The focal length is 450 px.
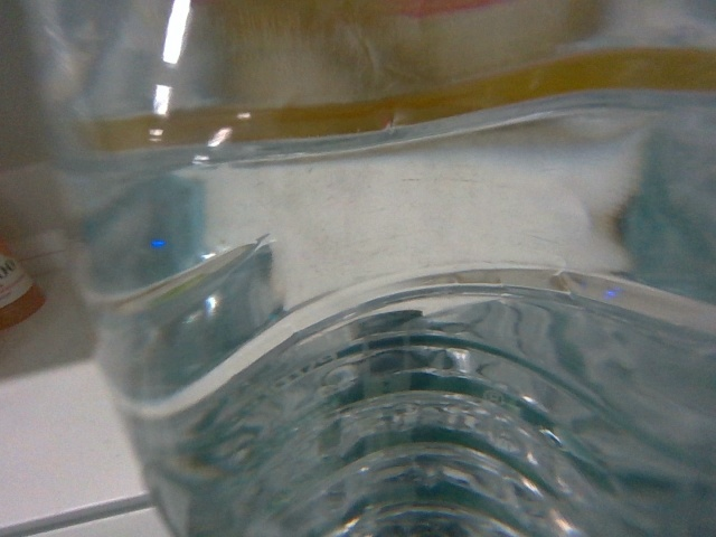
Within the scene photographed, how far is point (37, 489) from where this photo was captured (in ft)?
0.881

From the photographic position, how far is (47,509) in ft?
0.826

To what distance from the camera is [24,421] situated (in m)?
0.324

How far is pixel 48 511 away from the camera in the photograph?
25.1 centimetres

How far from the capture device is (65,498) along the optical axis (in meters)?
0.254
